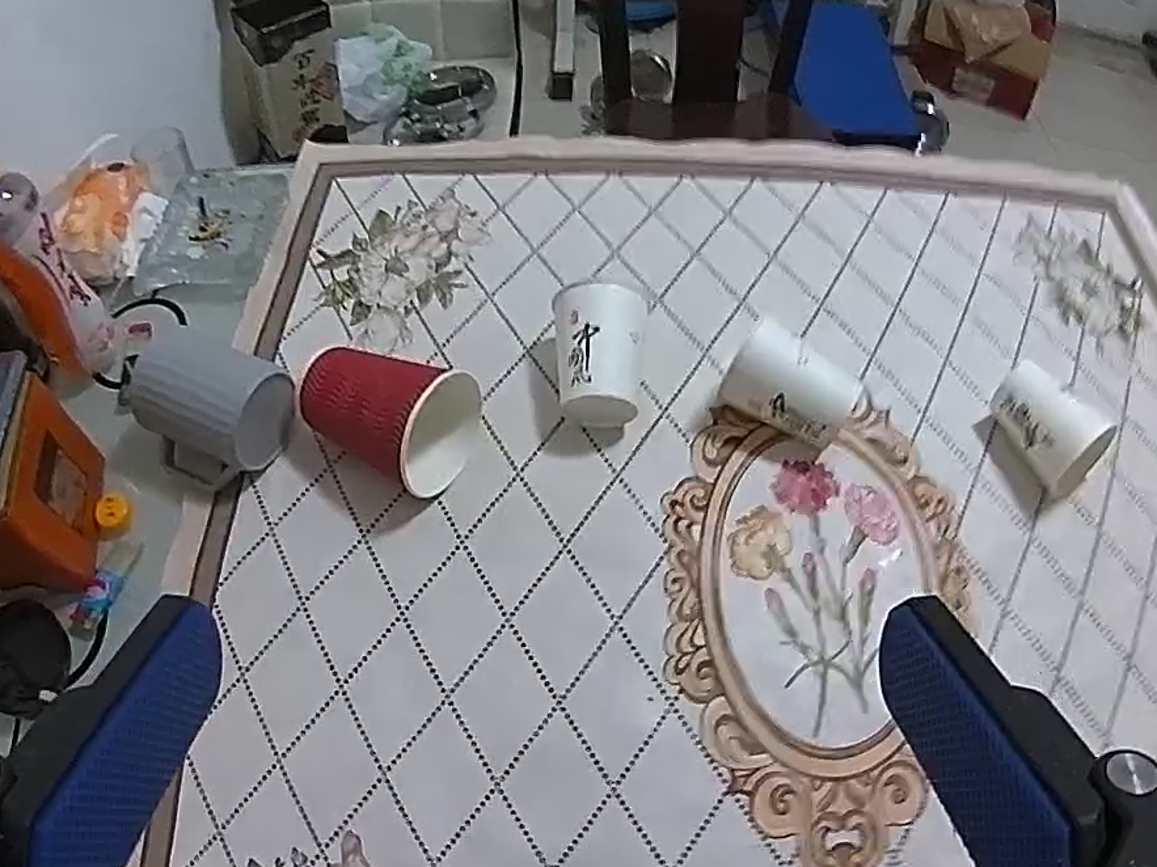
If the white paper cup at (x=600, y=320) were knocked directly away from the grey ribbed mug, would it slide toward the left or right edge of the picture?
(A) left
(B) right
B
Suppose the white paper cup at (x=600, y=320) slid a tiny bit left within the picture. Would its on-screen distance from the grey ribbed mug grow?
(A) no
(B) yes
A
